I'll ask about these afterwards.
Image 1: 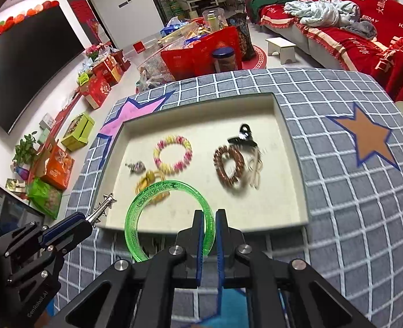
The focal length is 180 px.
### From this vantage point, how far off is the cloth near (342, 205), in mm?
166 millimetres from the camera.

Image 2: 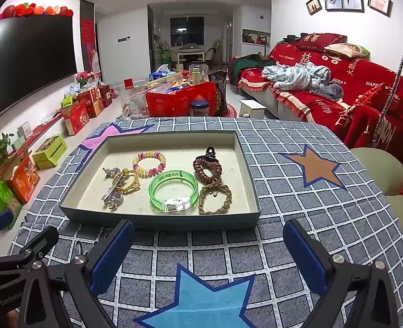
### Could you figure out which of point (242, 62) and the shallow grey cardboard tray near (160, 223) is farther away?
Point (242, 62) is the farther one.

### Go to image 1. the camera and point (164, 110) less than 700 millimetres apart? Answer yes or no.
Yes

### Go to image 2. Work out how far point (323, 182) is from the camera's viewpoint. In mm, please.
279 millimetres from the camera.

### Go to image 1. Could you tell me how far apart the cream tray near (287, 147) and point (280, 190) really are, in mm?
Approximately 61 millimetres.

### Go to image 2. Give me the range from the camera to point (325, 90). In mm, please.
1190 millimetres.

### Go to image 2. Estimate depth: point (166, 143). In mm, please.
Point (166, 143) sits about 372 millimetres away.

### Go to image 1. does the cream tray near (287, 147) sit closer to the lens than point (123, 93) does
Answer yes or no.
Yes

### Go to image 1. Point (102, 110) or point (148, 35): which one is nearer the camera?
Point (102, 110) is nearer the lens.

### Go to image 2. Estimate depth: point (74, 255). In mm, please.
The depth is 174 millimetres.

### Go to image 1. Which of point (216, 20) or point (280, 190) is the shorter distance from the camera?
Point (280, 190), by the look of it.

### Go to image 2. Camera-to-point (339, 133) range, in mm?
That's 728 millimetres.

